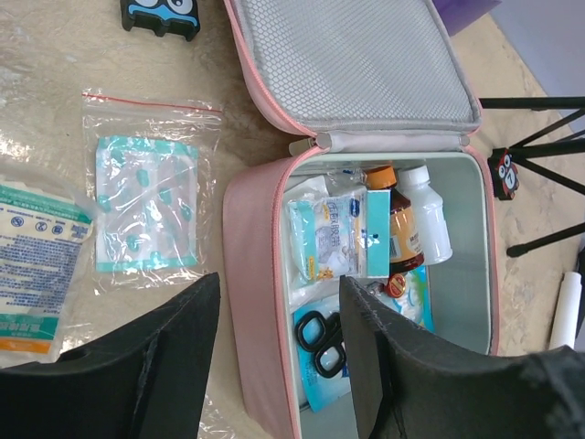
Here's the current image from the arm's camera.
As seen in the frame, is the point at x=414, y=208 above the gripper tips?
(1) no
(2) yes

2

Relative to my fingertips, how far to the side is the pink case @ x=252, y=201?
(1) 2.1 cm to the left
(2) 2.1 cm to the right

1

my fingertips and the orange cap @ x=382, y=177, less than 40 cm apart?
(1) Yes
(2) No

1

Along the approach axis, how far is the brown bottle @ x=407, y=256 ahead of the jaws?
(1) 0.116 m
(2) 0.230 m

1

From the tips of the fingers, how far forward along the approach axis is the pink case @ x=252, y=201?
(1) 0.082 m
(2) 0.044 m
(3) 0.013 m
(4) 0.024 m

1

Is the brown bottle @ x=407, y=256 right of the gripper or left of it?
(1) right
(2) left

1

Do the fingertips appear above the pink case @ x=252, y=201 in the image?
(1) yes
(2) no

2

